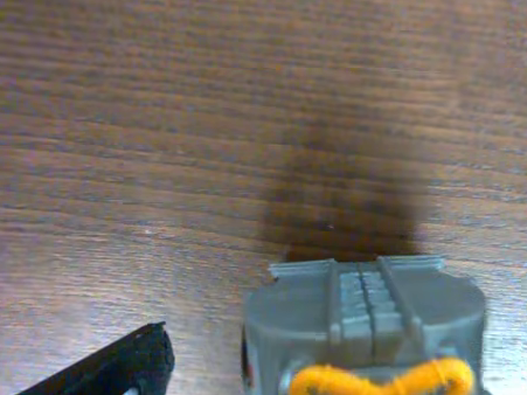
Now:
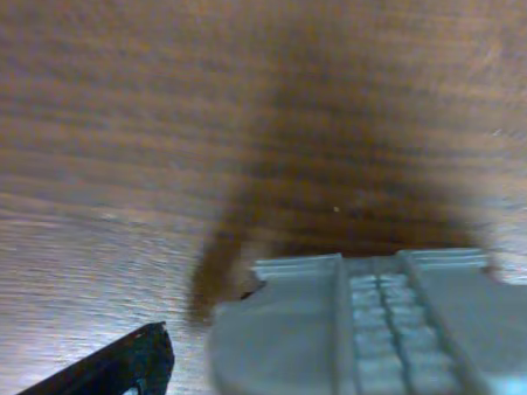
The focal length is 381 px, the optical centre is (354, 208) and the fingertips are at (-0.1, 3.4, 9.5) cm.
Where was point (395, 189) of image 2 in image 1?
[378, 211]
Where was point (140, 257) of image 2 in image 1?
[171, 265]
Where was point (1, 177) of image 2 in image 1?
[61, 200]
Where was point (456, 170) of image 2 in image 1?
[427, 194]
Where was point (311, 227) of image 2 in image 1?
[311, 241]
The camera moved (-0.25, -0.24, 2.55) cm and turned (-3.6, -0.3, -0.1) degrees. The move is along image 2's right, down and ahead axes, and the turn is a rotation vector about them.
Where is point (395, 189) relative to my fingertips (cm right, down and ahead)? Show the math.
In image 1: (378, 211)
Lens distortion: small
Corrected for the turn = (378, 211) rotated by (3.6, 0.3, 0.1) degrees = (380, 187)
Parallax in x = 380 - 395 = -15 px
Pixels from centre = 380 - 354 = 26 px
Depth = (focal length * move right - pixels from centre * move ahead) / parallax = (381 * (-0.25) - 26 * 2.55) / (-15) = (-95.25 - 66.3) / (-15) = -161.55 / (-15) = 10.8 cm
Right of the camera = (x - centre x) * depth / focal length = (395 - 354) * 10.8 / 381 = 1.2 cm
Down from the camera = (y - centre y) * depth / focal length = (189 - 208) * 10.8 / 381 = -0.5 cm
Offset = (right, down, depth) - fingertips = (1.2, -0.5, 10.8) - (-0.1, 3.4, 9.5) = (1.3, -3.9, 1.3) cm
Between the fingers? no
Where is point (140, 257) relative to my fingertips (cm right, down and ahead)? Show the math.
In image 1: (171, 265)
Lens distortion: small
Corrected for the turn = (171, 265) rotated by (3.6, 0.3, 0.1) degrees = (175, 240)
Parallax in x = 175 - 140 = 35 px
Pixels from centre = 175 - 354 = -179 px
Depth = (focal length * move right - pixels from centre * move ahead) / parallax = (381 * (-0.25) - (-179) * 2.55) / 35 = (-95.25 - (-456.45)) / 35 = 361.2 / 35 = 10.3 cm
Right of the camera = (x - centre x) * depth / focal length = (140 - 354) * 10.3 / 381 = -5.8 cm
Down from the camera = (y - centre y) * depth / focal length = (257 - 208) * 10.3 / 381 = 1.3 cm
Offset = (right, down, depth) - fingertips = (-5.8, 1.3, 10.3) - (-0.1, 3.4, 9.5) = (-5.7, -2.1, 0.8) cm
Between the fingers? no
